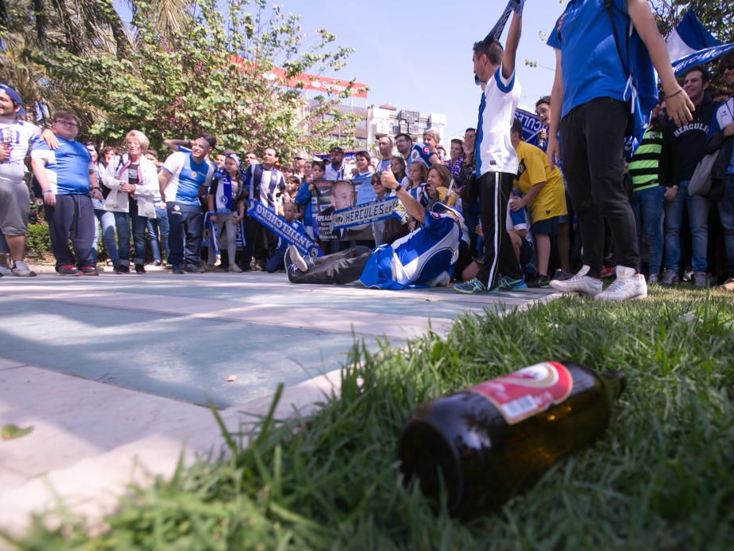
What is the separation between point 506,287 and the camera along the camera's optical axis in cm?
449

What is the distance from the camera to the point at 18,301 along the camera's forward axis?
334cm

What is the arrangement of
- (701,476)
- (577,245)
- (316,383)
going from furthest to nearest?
(577,245) > (316,383) > (701,476)

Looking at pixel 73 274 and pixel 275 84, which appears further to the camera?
pixel 275 84

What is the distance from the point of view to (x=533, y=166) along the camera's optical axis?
5.40 metres

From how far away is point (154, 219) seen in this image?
8984 millimetres

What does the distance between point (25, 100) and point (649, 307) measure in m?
23.1

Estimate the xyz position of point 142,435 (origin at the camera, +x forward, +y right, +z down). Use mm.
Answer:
(1136, -528, 377)

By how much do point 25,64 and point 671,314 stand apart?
23180 mm

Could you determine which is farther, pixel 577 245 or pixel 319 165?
pixel 319 165

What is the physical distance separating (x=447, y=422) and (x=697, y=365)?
104cm

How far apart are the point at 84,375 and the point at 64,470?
0.76m

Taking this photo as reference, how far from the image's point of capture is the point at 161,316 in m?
2.74

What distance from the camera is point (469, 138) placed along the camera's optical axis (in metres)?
6.83

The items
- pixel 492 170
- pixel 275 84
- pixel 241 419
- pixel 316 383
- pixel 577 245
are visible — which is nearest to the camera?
pixel 241 419

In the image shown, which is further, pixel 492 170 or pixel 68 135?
pixel 68 135

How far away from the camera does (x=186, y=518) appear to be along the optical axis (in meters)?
0.83

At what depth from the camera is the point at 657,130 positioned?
5.26m

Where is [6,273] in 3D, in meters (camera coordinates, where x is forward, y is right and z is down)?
(6.52, -4.83, -0.02)

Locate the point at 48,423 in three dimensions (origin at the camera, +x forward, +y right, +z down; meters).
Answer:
(1.20, -0.79, 0.37)

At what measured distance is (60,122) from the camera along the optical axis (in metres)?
6.43

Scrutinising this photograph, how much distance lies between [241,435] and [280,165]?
15.1 metres

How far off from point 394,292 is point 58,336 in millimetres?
2920
